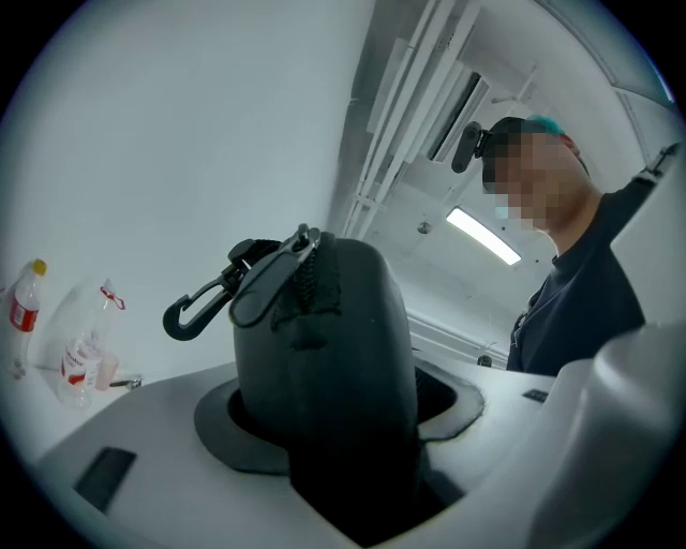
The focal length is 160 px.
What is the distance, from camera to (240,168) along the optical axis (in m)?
0.485

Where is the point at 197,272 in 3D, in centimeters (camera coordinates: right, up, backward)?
(-57.1, 0.6, -50.2)

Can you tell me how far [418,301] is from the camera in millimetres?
2792

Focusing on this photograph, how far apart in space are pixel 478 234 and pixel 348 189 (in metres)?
1.839

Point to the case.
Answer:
[321,355]

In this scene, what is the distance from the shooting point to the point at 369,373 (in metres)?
0.060

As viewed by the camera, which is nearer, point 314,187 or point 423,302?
point 314,187

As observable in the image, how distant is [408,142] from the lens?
1138mm

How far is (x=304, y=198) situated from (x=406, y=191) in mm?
1653

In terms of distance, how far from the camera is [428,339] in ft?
8.754

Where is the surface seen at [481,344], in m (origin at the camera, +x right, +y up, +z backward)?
(2.532, -1.305, -2.323)

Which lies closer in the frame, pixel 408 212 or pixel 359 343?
pixel 359 343

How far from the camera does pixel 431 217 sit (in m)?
2.313

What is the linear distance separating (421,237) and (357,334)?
3.072 metres

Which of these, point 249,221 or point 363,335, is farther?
point 249,221

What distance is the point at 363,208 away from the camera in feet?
6.772

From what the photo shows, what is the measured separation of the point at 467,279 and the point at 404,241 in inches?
65.50

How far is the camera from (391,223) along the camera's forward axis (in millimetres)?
2742
